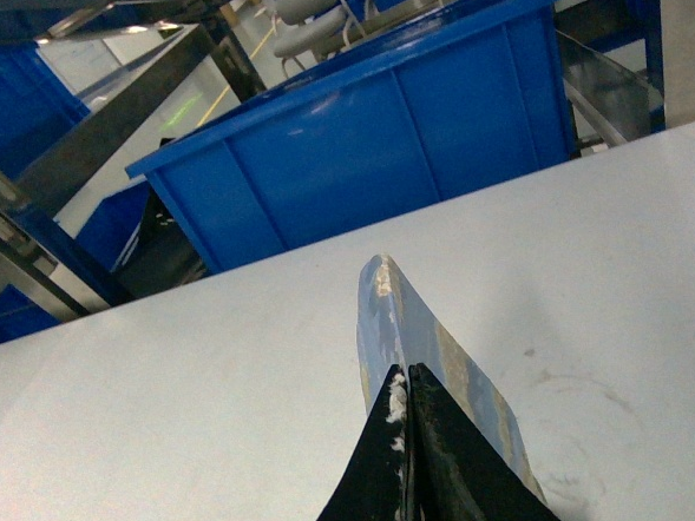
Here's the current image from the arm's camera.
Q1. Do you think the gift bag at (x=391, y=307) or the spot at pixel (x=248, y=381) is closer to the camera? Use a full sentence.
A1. For the gift bag at (x=391, y=307) versus the spot at pixel (x=248, y=381), closer to the camera is the gift bag at (x=391, y=307).

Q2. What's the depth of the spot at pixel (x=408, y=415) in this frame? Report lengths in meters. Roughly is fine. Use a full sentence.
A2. The distance between the lens and the spot at pixel (x=408, y=415) is 0.08 meters.

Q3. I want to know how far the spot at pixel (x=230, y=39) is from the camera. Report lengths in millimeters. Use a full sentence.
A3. Looking through the camera, the spot at pixel (x=230, y=39) is about 1099 millimeters away.

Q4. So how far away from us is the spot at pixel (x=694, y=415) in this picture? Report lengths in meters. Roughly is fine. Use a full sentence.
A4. The z-distance from the camera to the spot at pixel (x=694, y=415) is 0.22 meters.

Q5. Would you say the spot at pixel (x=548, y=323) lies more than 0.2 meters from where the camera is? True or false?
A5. true

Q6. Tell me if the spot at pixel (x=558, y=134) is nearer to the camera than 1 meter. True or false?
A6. true

